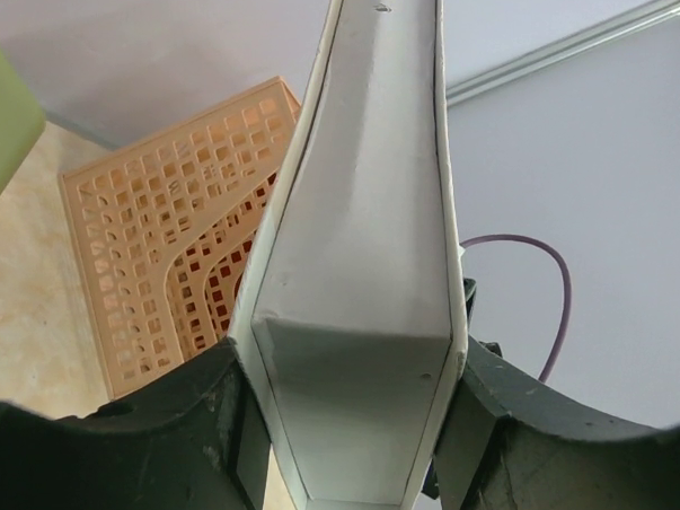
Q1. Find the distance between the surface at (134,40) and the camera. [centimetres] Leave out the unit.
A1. 54.8

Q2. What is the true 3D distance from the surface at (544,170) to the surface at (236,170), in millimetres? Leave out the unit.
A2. 612

